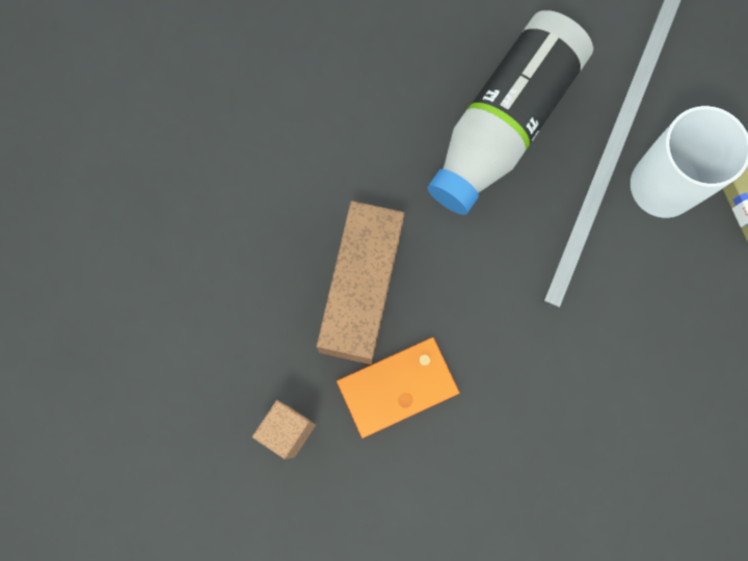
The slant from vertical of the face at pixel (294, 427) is 90 deg.
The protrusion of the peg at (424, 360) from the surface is 0.007 m.
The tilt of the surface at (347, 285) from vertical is 90 deg.
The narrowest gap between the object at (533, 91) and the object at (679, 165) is 0.064 m.
